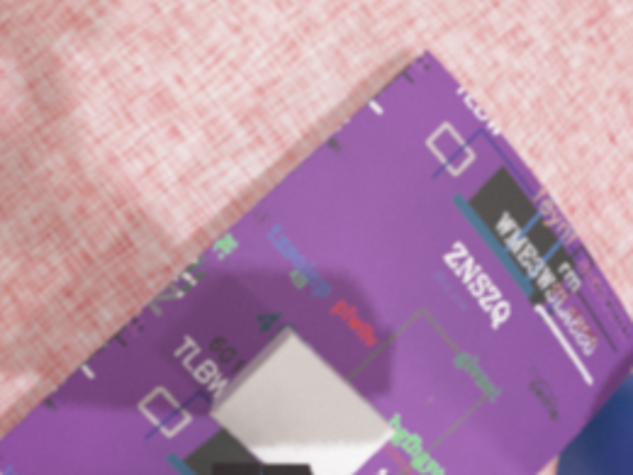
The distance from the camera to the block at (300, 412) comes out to 170 mm.
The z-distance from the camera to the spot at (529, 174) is 202 mm.
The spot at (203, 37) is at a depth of 205 mm.
